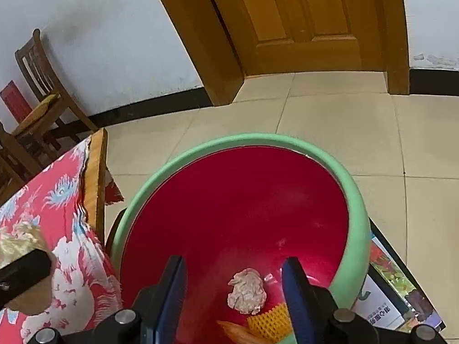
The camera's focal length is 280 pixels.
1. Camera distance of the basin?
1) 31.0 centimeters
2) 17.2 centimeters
2) 17.2 centimeters
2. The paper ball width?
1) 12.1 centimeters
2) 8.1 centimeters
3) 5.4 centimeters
3) 5.4 centimeters
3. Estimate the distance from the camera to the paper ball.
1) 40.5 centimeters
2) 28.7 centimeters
1) 40.5 centimeters
